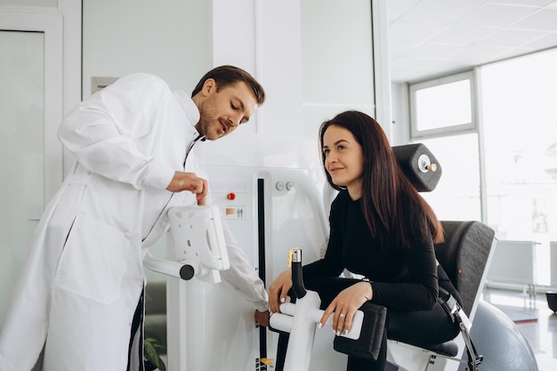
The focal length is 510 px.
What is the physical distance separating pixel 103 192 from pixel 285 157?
81 centimetres

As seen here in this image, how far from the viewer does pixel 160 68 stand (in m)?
3.43

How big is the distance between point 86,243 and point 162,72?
2.18m

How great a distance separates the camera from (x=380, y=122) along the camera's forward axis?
2414mm

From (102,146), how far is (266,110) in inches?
34.1

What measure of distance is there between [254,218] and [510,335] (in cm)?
126

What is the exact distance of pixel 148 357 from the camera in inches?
108

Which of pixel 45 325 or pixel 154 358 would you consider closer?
pixel 45 325

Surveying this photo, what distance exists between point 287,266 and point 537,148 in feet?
16.7

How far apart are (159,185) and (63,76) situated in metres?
2.11

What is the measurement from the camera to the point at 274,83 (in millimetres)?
2178

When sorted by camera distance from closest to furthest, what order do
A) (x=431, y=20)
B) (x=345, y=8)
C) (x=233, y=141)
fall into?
(x=233, y=141), (x=345, y=8), (x=431, y=20)

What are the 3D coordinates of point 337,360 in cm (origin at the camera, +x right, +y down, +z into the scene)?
(25, 74, 217)

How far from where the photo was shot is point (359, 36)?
2.42 meters

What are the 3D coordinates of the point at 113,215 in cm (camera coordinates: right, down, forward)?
(-50, 9, 155)

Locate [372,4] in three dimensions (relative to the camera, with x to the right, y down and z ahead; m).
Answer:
(0.45, -0.87, 2.44)

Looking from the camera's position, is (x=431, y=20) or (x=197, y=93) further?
(x=431, y=20)

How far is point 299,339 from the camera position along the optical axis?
1498 millimetres

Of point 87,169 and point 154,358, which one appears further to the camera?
point 154,358

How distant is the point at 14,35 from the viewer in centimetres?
320

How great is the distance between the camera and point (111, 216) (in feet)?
5.07

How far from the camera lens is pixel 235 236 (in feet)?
6.64

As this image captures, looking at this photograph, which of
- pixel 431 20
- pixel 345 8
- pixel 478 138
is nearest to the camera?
pixel 345 8
